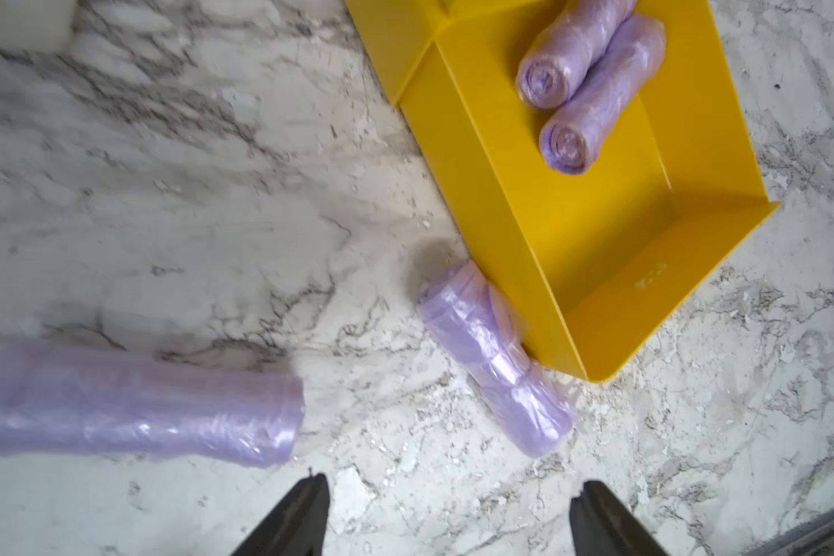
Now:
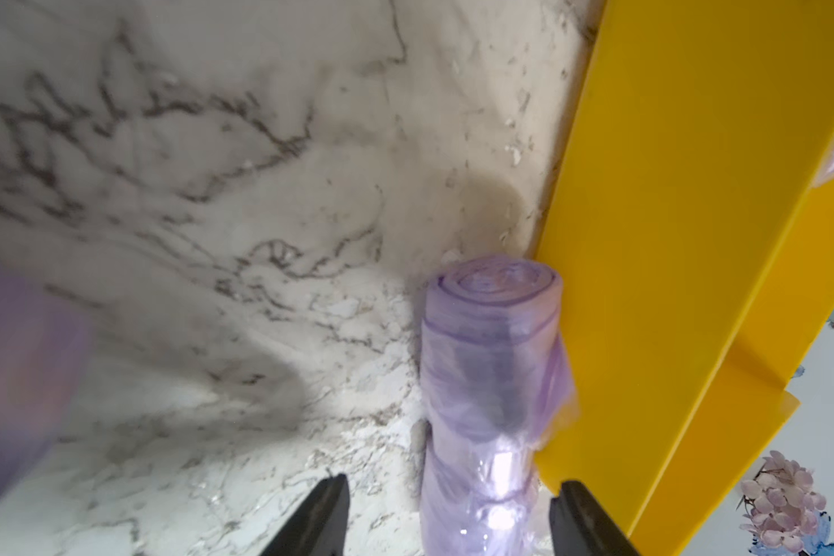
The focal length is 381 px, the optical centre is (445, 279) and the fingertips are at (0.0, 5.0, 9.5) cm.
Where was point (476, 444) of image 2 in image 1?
[480, 363]
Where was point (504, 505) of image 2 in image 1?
[521, 387]
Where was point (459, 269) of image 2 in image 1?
[428, 289]
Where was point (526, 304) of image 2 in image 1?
[446, 285]
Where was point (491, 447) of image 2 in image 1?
[486, 359]
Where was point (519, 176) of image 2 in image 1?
[434, 229]
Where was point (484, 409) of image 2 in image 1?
[467, 342]
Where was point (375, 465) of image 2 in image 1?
[457, 409]
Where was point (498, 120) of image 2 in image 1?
[405, 218]
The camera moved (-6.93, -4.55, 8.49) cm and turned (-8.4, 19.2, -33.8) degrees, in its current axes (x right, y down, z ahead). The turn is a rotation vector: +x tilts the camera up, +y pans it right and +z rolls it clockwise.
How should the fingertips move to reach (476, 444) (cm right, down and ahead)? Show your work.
In image 1: (480, 363)
Lens distortion: small
Corrected for the turn = (480, 363) rotated by (8.4, -19.2, 33.8) degrees = (320, 279)
Disparity in y = 279 − 444 = -165 px
Pixels from centre = 279 − 279 = 0 px
Depth = (focal length × move down − pixels from centre × move ahead) / disparity = (381 × (-4.55) − 0 × 8.49) / (-165) = (-1733.55 − 0) / (-165) = -1733.55 / (-165) = 10.5 cm
Right of the camera ≈ 0.8 cm
Down from the camera ≈ 4.3 cm
From the fingertips = (right, down, depth) − fingertips = (0.8, 4.3, 10.5) − (0.0, 5.0, 9.5) = (0.8, -0.7, 1.0) cm
Between the fingers? maybe
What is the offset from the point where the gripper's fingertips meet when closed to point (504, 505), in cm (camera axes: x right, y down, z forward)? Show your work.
In image 1: (521, 387)
Lens distortion: small
Corrected for the turn = (521, 387) rotated by (8.4, -19.2, 33.8) degrees = (343, 319)
Disparity in y = 319 − 505 = -186 px
Pixels from centre = 319 − 279 = 40 px
Depth = (focal length × move down − pixels from centre × move ahead) / disparity = (381 × (-4.55) − 40 × 8.49) / (-186) = (-1733.55 − 339.6) / (-186) = -2073.15 / (-186) = 11.1 cm
Right of the camera ≈ 1.7 cm
Down from the camera ≈ 6.2 cm
From the fingertips = (right, down, depth) − fingertips = (1.7, 6.2, 11.1) − (0.0, 5.0, 9.5) = (1.7, 1.2, 1.6) cm
Between the fingers? maybe
